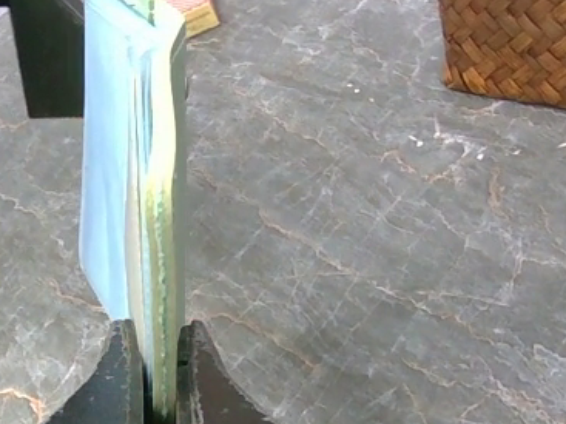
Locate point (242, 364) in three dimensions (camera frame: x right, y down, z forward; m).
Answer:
(-0.019, 0.070, 0.301)

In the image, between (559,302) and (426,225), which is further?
(426,225)

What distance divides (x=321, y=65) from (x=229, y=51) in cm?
7.6

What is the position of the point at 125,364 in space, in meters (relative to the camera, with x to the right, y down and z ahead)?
(-0.027, 0.026, 0.109)

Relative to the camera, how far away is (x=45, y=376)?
328mm

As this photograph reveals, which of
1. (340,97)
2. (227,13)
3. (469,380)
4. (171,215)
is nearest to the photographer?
(171,215)

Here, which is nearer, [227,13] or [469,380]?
[469,380]

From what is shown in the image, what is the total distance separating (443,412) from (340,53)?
24.2cm

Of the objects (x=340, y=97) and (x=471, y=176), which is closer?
(x=471, y=176)

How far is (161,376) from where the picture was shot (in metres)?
0.103

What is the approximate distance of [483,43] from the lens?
34.2 centimetres

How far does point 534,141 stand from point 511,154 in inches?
0.49

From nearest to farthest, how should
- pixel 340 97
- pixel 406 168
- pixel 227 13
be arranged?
pixel 406 168, pixel 340 97, pixel 227 13

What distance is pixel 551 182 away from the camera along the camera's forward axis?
0.321 metres

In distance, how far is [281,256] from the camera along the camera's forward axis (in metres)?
0.337

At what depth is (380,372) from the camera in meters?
0.282

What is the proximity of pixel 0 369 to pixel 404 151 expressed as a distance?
244 mm

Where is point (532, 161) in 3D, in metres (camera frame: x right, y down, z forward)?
(0.112, -0.023, 0.332)

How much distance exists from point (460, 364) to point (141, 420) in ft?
0.686

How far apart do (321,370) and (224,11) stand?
311 mm

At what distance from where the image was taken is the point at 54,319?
0.353 metres

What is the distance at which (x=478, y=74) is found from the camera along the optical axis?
35.7 cm

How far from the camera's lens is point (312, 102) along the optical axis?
15.98 inches
